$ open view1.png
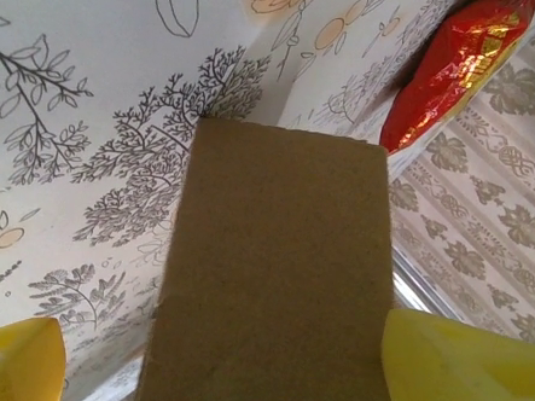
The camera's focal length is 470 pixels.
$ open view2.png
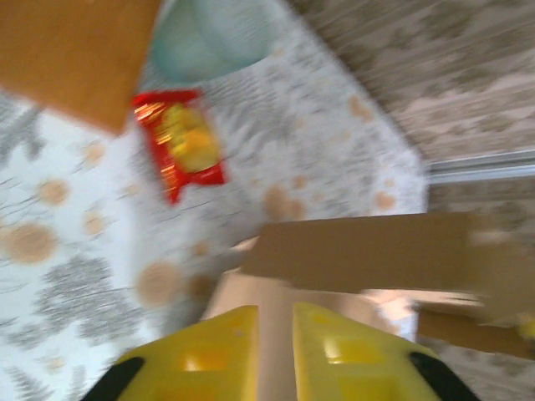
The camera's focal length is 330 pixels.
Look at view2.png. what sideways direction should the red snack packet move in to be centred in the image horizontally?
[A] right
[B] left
A
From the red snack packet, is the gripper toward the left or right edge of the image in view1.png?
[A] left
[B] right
A
